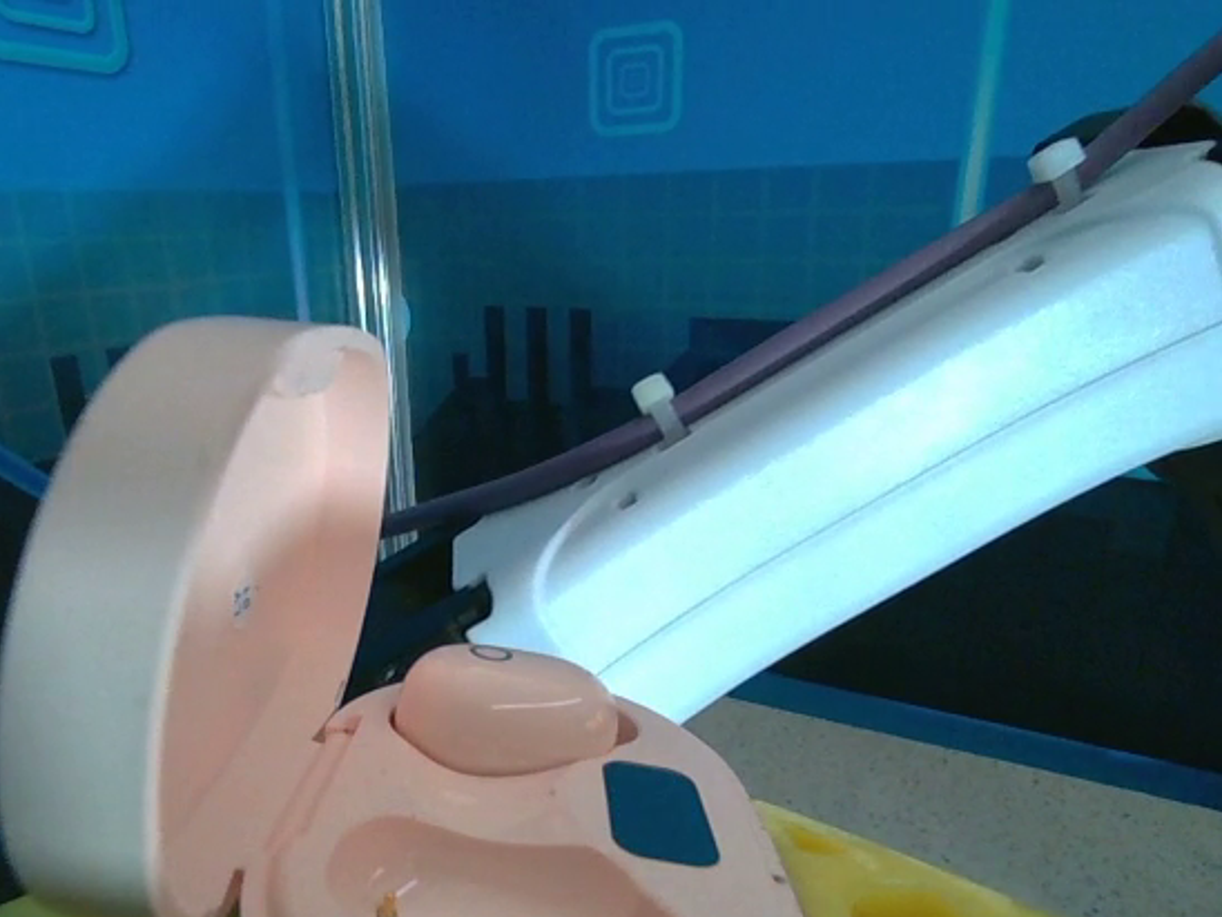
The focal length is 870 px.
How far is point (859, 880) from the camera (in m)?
0.068
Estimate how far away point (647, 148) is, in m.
0.671
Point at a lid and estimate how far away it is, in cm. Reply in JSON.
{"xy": [123, 596], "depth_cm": 4.7}
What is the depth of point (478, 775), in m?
0.073
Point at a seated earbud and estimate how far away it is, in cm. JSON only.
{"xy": [491, 712], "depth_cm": 7.5}
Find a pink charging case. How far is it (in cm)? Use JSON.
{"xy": [589, 913], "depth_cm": 6.1}
